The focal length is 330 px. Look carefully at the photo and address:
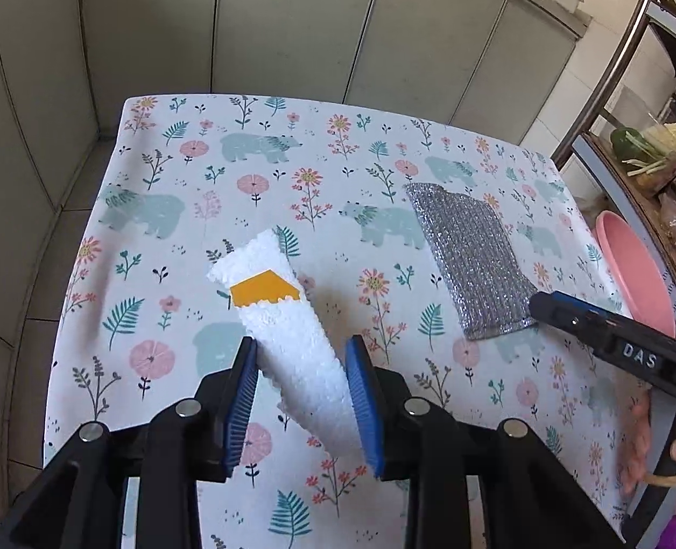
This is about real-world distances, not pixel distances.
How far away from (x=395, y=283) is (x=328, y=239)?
0.05 meters

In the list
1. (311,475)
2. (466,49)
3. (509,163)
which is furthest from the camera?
(466,49)

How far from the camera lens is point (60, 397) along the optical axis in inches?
4.20

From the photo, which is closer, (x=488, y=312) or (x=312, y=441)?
(x=312, y=441)

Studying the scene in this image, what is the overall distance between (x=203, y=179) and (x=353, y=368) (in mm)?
173

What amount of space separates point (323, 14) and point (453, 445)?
920 millimetres

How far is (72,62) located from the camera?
0.50 meters

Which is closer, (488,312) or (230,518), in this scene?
(230,518)

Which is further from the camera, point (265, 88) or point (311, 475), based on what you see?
point (265, 88)

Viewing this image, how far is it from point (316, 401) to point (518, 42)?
3.841 ft

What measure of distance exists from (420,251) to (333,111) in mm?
158

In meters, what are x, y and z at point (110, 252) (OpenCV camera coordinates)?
(-0.131, -0.012, 0.159)

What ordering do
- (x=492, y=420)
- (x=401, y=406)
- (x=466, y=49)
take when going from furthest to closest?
(x=466, y=49) → (x=492, y=420) → (x=401, y=406)

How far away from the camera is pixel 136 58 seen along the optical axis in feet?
2.05

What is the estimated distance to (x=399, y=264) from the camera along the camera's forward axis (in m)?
0.22

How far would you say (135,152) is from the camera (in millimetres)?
203

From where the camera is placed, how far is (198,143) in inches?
9.08

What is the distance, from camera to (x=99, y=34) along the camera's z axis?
521 millimetres

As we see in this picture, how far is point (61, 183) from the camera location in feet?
1.98

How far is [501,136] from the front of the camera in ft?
3.61

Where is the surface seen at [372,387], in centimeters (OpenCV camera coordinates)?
(1.0, 3.2, 8.9)

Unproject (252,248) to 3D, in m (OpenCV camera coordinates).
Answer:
(-0.037, -0.011, 0.139)

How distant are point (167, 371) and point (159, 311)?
0.03 m
